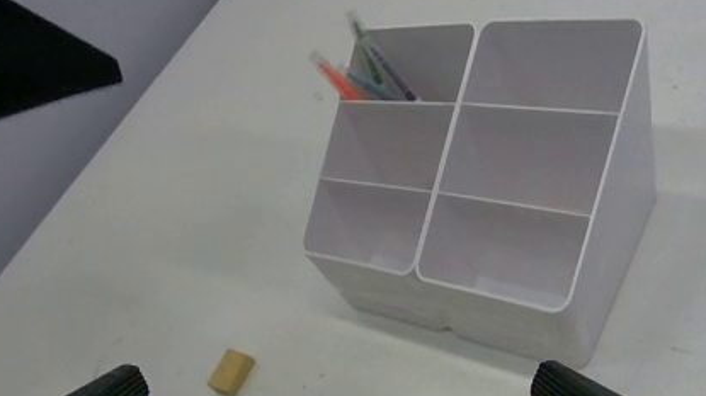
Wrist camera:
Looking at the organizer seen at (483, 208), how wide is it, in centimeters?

Something like 21.4 cm.

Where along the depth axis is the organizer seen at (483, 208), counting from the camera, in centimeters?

About 38.1 cm from the camera.

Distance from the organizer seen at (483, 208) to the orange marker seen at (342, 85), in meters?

Best guess: 0.138 m.

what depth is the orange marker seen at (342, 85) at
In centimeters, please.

Depth: 44.8 cm.

